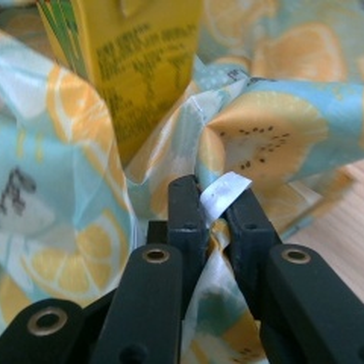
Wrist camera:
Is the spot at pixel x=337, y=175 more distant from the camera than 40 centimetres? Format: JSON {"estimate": false}
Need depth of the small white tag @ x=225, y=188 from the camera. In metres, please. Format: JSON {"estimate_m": 0.092}
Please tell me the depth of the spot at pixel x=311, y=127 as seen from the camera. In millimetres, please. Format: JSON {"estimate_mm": 123}
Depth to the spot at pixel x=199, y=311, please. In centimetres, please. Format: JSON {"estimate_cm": 7.8}
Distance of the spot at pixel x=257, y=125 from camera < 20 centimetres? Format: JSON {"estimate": true}
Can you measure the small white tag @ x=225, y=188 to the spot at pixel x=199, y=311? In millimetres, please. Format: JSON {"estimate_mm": 33}
